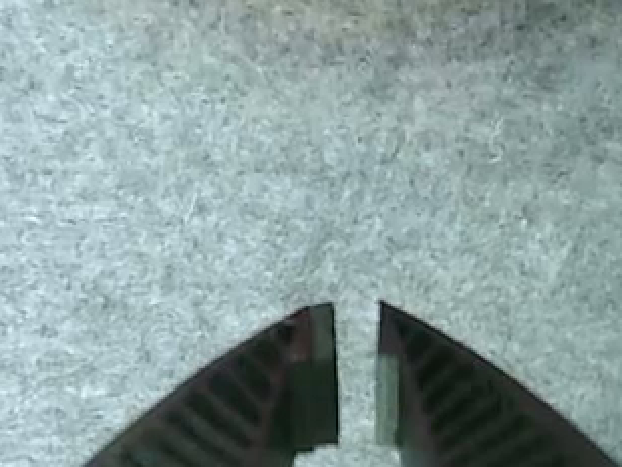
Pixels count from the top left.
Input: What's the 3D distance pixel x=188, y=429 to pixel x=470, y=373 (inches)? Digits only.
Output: 1.4
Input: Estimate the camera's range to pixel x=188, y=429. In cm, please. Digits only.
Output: 10.7
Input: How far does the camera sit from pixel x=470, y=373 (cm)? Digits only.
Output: 11.8
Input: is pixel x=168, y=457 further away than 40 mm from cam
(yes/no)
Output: yes
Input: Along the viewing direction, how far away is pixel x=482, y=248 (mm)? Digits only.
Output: 205
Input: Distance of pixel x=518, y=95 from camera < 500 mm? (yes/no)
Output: yes
